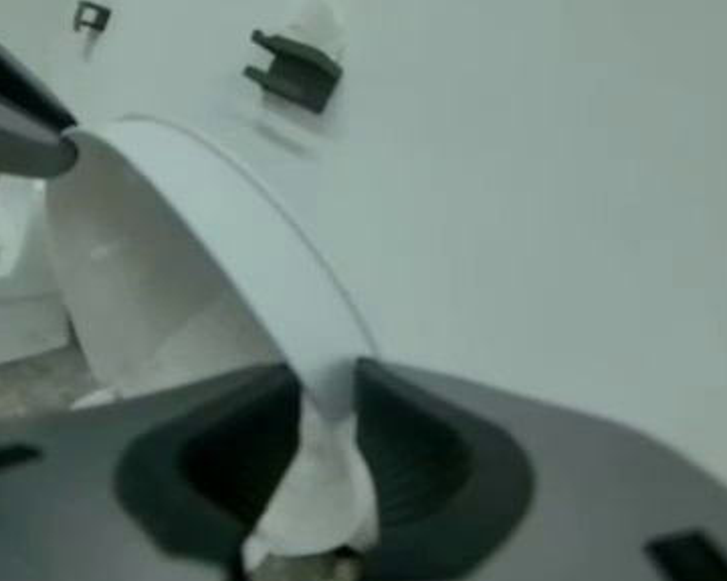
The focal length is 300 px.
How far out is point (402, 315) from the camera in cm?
56.5

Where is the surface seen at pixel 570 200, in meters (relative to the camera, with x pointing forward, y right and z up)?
(0.423, 0.328, 0.124)

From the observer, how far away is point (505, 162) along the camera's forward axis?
0.436 metres

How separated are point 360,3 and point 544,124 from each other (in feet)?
1.331

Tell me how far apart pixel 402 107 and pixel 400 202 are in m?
0.166

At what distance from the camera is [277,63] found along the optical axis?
0.492 meters

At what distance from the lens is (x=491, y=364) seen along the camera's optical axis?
538 millimetres

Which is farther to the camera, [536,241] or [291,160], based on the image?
[291,160]

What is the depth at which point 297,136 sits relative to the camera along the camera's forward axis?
53.0 centimetres

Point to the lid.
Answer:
(204, 214)

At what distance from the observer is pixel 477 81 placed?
408 millimetres

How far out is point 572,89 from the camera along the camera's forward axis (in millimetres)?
367

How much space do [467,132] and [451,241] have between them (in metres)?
0.182

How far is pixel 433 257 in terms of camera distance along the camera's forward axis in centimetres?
51.7

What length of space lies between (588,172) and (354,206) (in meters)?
0.397

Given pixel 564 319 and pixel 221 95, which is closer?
pixel 564 319

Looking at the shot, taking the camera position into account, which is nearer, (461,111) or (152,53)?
(461,111)

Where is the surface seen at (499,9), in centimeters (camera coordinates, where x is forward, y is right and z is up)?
(35.3, 25.1, 44.8)
